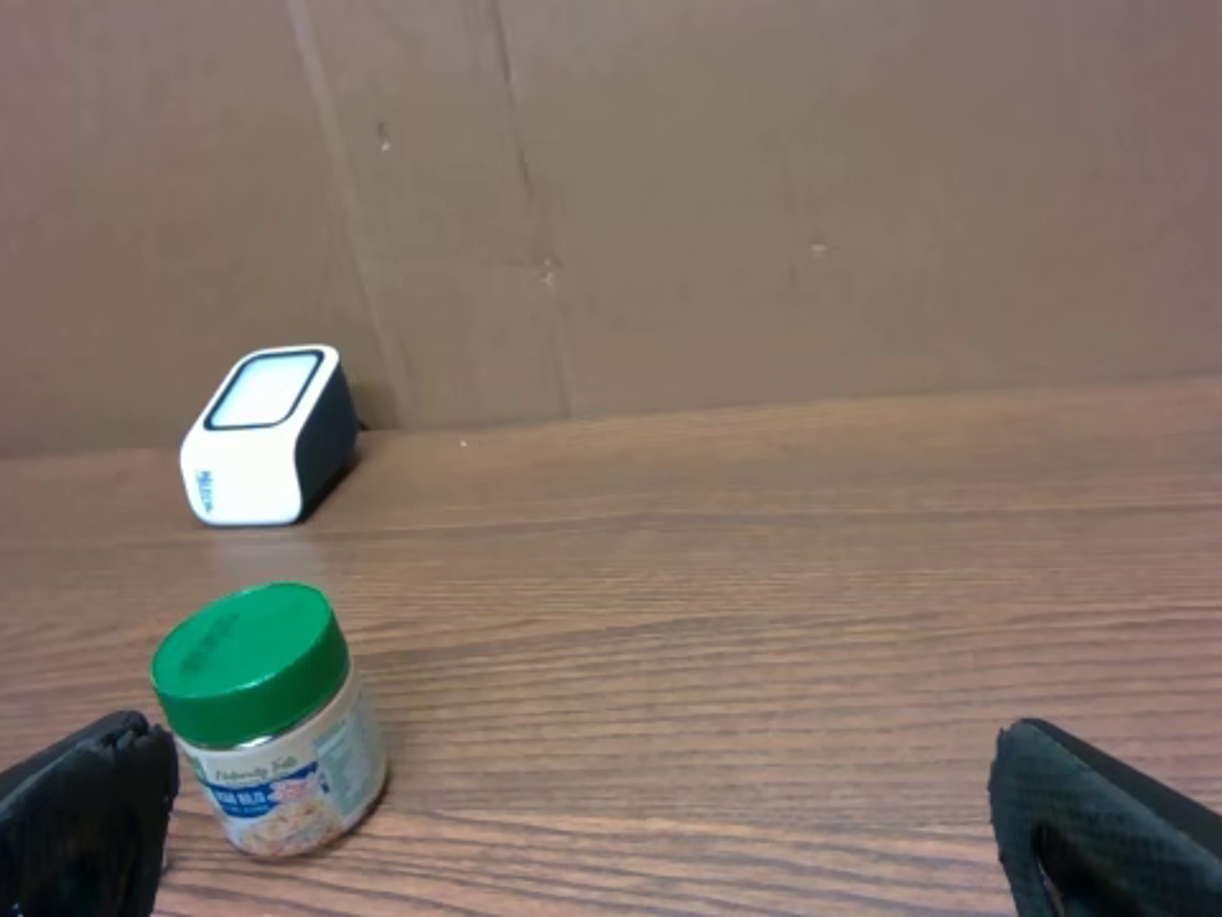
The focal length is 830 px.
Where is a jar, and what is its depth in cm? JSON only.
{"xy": [258, 686], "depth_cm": 27.9}
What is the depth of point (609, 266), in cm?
60.2
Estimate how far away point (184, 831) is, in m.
0.333
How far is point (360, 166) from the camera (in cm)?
60.3
